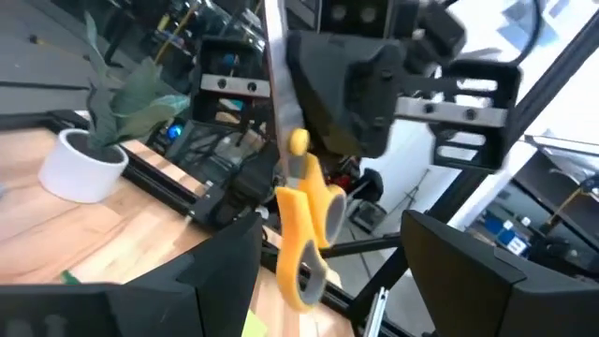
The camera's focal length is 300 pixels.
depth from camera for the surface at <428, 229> 8.7 cm
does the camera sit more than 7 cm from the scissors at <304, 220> yes
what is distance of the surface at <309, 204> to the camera 15.2 cm
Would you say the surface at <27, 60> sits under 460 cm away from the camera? yes
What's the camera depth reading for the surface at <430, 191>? 481.0 cm
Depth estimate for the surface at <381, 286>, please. 66.0 cm
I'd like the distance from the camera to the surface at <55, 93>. 273.9 cm
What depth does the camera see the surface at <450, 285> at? 7.6 cm
